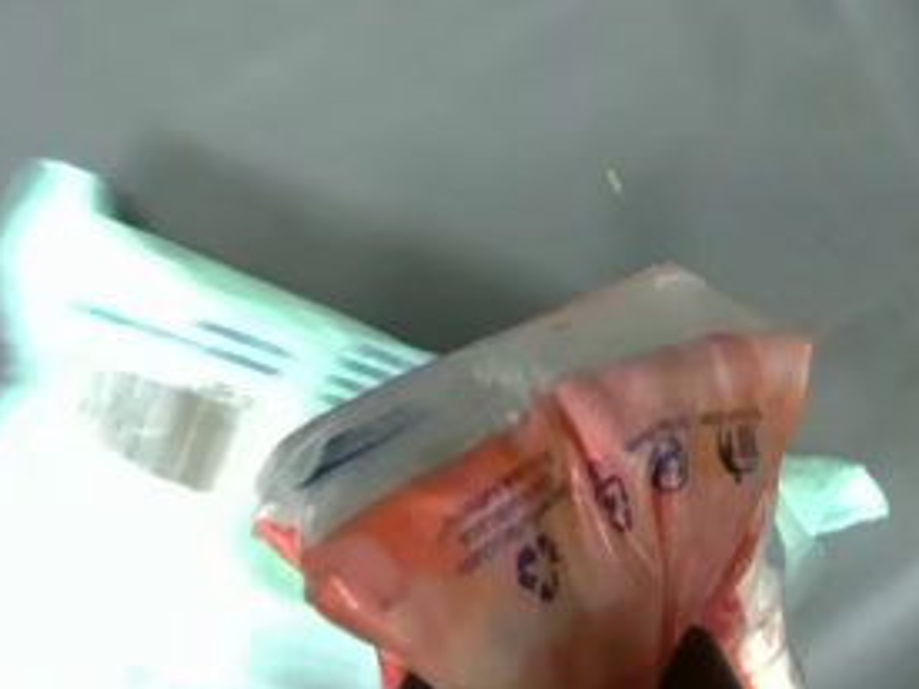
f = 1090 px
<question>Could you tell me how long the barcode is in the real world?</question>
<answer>around 0.8 inches</answer>
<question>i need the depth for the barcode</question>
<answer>around 6.2 inches</answer>
